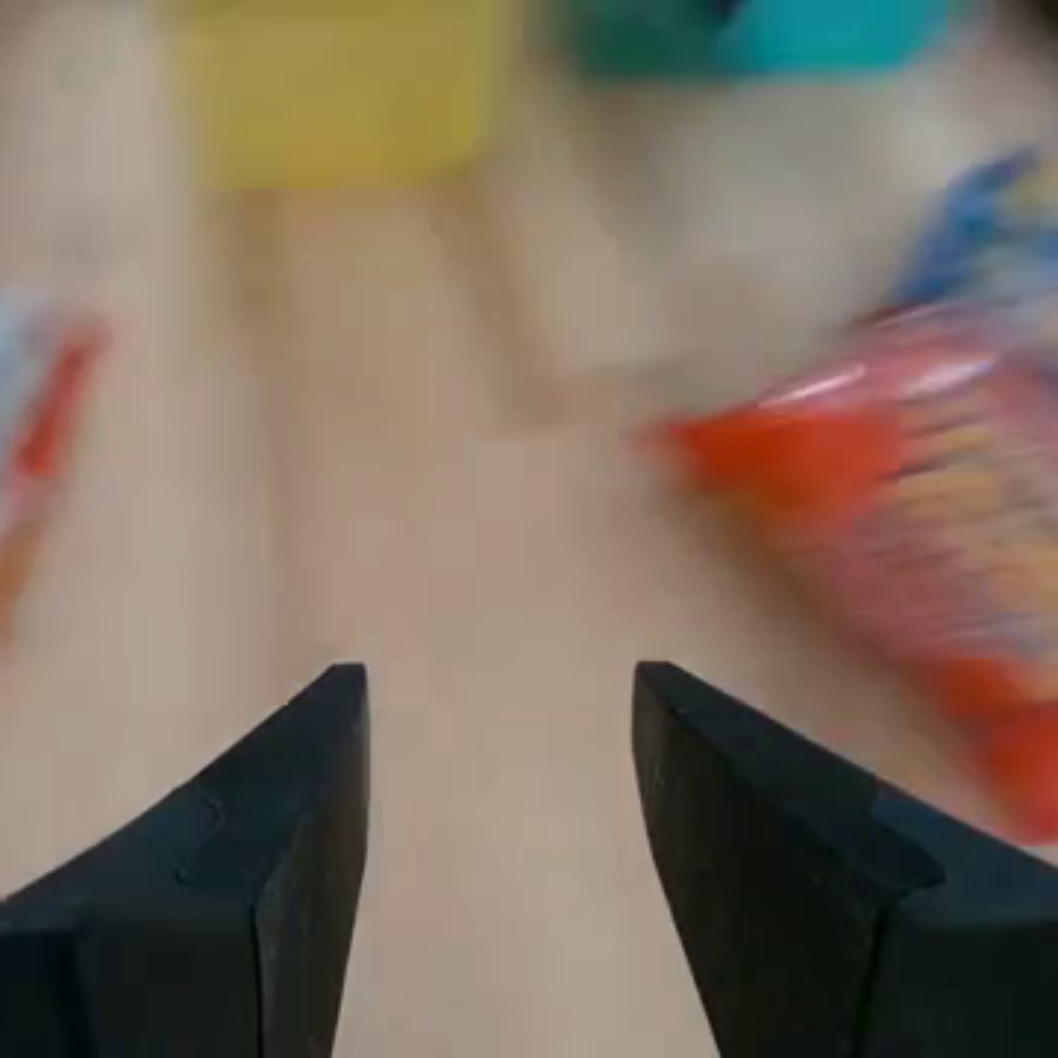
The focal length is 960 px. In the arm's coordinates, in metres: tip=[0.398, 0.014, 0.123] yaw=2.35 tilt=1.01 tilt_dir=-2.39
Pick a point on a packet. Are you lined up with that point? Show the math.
Packet: at (1033, 562)
Where the gripper would land if lowered vertically: (447, 966)
Error right in the picture ≈ 0.146 m
Error up in the picture ≈ 0.086 m
Picture right, in the arm's axes = (cos(yaw), sin(yaw)) = (cos(2.35), sin(2.35)) = (-0.703, 0.711)
Picture up, in the arm's axes = (-sin(yaw), cos(yaw)) = (-0.711, -0.703)
Move = error right × picture right + error up × picture up = 0.146 × (-0.703, 0.711) + 0.086 × (-0.711, -0.703) = (-0.164, 0.043) m
Goal = tip + move = (0.398, 0.014) + (-0.164, 0.043) = (0.234, 0.057) m
Distance to move = √((-0.164)² + 0.043²) = 0.170 m
Lined up (within 0.02 m)? 0.170 ≥ 0.02, so no
